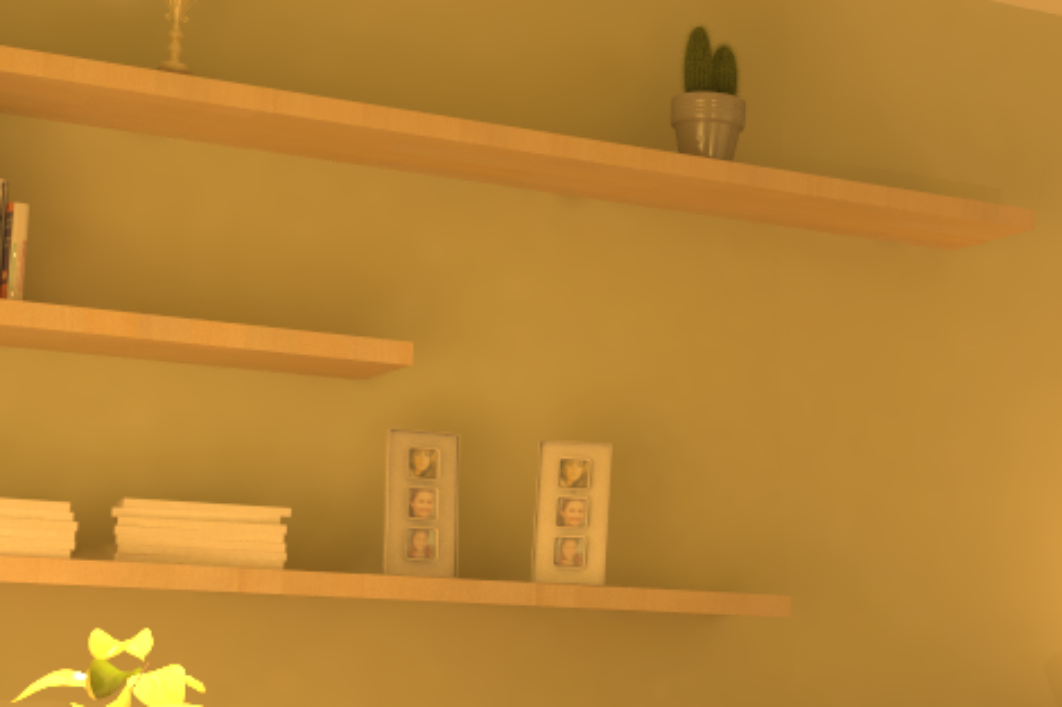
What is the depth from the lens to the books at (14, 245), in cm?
327.0
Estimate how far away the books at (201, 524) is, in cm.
339.4
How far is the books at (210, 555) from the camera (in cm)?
339.5
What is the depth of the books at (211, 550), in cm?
338.9
